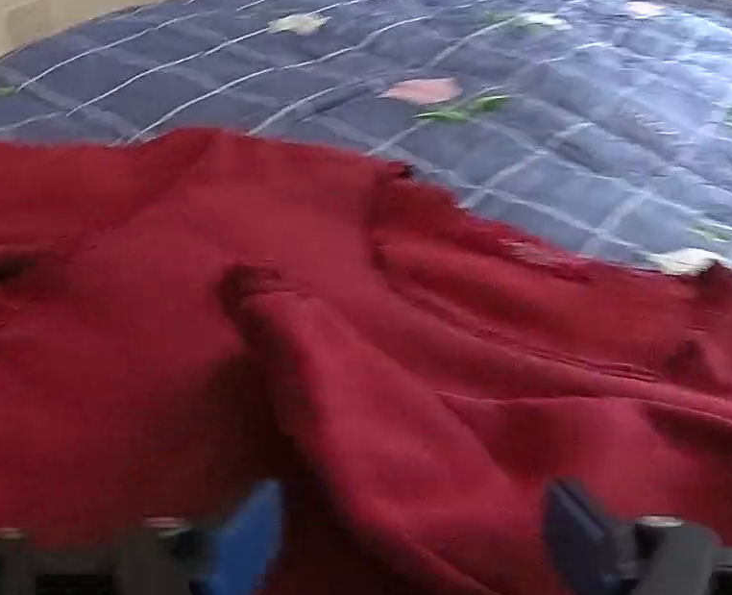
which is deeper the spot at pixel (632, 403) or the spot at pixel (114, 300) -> The spot at pixel (114, 300).
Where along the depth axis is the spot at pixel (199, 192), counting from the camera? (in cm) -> 34.7cm.
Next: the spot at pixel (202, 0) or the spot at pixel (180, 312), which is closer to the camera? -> The spot at pixel (180, 312).
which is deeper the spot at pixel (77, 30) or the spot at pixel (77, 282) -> The spot at pixel (77, 30).
